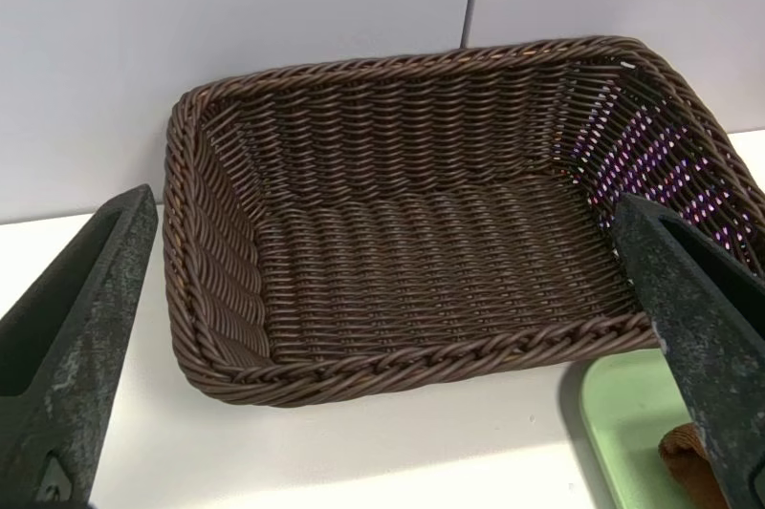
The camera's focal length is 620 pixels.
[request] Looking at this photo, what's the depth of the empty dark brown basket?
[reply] Approximately 0.262 meters.
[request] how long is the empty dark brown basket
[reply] Approximately 0.298 meters.
